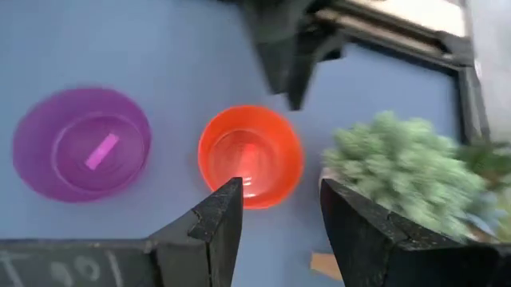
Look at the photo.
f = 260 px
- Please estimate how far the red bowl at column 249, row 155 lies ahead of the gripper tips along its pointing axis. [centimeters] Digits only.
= 22.5
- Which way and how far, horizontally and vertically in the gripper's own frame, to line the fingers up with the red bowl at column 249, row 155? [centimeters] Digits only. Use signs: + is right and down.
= [-2.0, 8.1]
